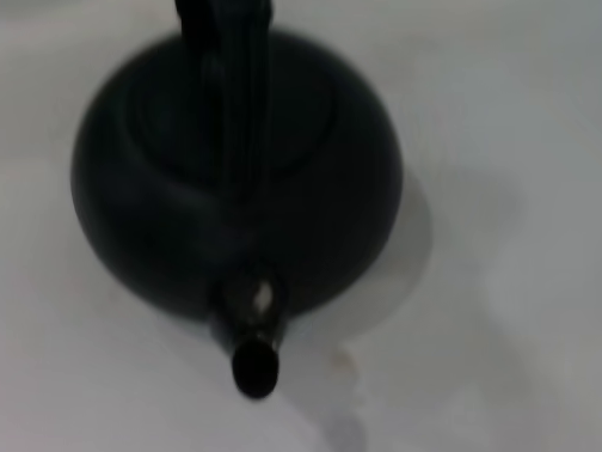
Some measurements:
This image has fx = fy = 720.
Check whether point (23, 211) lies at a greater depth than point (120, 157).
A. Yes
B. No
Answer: A. Yes
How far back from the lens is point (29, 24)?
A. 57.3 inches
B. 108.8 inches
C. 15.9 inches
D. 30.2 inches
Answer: C. 15.9 inches
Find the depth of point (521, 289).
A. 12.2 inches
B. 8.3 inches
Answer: A. 12.2 inches
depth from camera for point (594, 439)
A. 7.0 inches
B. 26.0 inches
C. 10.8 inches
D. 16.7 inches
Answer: C. 10.8 inches
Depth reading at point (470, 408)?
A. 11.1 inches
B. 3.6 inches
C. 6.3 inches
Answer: A. 11.1 inches
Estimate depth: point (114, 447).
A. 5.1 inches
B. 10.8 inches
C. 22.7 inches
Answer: B. 10.8 inches
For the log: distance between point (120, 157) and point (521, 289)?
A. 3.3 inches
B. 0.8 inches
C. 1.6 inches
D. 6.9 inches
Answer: D. 6.9 inches
